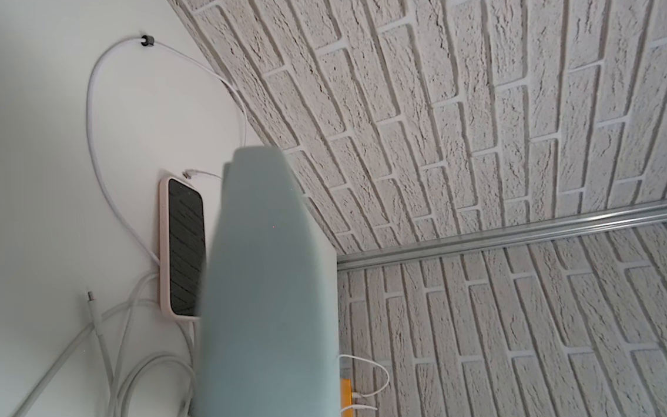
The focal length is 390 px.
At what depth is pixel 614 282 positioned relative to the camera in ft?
2.85

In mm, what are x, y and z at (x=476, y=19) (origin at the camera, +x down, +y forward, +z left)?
(-243, 571, -189)

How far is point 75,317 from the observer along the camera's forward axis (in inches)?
11.75

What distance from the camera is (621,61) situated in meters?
0.64

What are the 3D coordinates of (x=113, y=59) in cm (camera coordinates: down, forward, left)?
(-15.2, 38.6, 24.1)

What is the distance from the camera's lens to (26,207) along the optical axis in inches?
10.57

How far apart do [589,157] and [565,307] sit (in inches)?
10.66

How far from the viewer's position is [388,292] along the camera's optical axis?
98.7cm

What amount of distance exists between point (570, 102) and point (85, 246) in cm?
72.2

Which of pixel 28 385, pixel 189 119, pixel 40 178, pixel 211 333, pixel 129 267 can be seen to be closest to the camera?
pixel 211 333

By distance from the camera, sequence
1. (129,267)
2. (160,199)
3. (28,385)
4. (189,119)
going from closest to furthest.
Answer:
(28,385), (129,267), (160,199), (189,119)

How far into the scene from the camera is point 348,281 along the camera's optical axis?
1.03m

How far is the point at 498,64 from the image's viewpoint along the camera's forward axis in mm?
633

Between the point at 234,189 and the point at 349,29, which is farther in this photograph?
the point at 349,29

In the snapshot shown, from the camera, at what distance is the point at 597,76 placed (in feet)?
2.17

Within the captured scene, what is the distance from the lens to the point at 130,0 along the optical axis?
428mm

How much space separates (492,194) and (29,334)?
0.82 meters

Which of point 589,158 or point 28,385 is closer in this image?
point 28,385

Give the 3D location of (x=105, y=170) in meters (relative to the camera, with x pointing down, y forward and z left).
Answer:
(-0.034, 0.351, 0.223)

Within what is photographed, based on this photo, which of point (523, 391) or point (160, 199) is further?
point (523, 391)

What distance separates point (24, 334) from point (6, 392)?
1.36 inches

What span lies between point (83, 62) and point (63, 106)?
57 mm

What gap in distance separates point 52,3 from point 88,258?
9.00 inches
